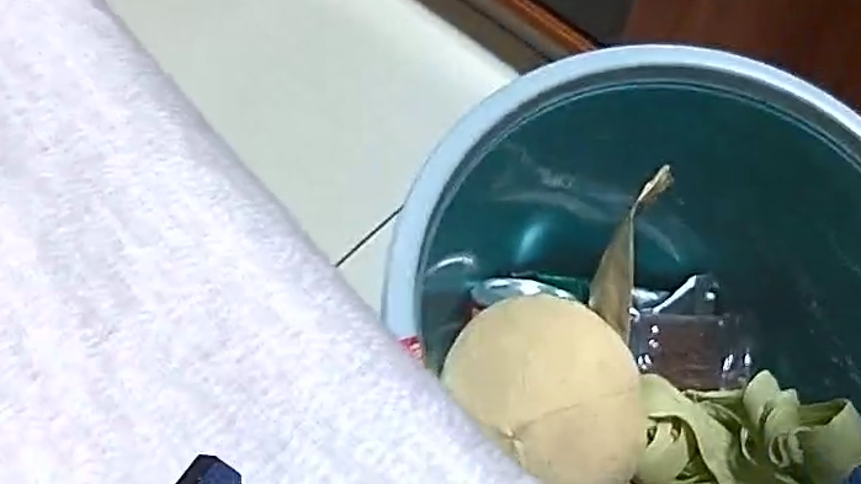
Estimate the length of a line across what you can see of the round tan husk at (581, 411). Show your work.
Actual size: about 9.8 cm
Endpoints: (483, 310), (636, 469)
Size in pixels = sqrt((636 - 483)^2 + (469 - 310)^2) = 221 px
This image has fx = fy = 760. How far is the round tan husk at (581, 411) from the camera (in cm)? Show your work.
Distance from the camera = focal length * actual size / size in pixels = 760 * 9.8 / 221 = 33.7 cm
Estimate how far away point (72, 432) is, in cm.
15.9
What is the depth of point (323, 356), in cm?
17.7
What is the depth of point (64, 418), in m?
0.160
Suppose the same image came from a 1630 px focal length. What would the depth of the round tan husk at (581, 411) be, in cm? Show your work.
Distance from the camera = focal length * actual size / size in pixels = 1630 * 9.8 / 221 = 72.3 cm
